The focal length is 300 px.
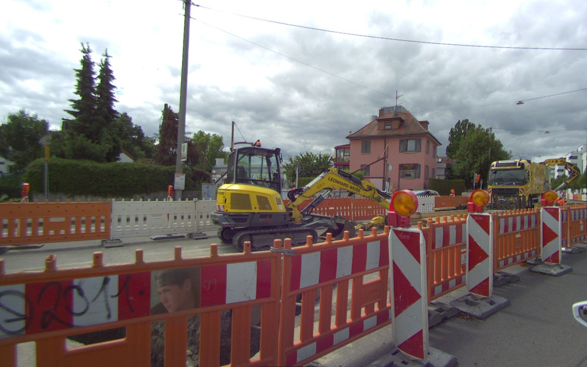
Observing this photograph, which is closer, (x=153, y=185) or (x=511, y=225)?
(x=511, y=225)

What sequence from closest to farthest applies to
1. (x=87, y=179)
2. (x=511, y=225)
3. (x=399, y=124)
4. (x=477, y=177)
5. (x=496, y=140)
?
(x=511, y=225)
(x=87, y=179)
(x=399, y=124)
(x=477, y=177)
(x=496, y=140)

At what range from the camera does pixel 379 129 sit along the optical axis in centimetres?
3696

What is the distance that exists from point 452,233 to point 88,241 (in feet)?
27.4

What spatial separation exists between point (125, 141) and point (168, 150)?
46038mm

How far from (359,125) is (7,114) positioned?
33958 mm

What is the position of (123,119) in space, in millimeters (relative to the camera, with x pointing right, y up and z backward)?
(-42912, 15920, -75205)

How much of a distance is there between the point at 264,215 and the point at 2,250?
5.80m

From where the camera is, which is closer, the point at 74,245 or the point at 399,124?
the point at 74,245

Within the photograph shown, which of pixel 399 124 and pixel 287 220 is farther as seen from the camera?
pixel 399 124

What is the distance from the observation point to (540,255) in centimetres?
584

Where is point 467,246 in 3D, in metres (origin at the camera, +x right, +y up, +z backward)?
(2.28, -0.77, -4.01)

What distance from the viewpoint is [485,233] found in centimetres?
403

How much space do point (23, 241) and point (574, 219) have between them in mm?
13757

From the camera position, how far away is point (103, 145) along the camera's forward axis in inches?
685

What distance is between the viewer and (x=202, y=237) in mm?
8687

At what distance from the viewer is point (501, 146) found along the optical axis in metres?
55.5

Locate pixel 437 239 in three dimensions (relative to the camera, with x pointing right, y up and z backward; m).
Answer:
(1.78, -0.65, -3.77)

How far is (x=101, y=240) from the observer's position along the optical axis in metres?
7.50

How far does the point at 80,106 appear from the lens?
18666 mm

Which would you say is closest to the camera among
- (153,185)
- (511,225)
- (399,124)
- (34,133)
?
(511,225)

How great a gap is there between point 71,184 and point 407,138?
32253 millimetres

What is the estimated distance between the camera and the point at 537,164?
2523 centimetres
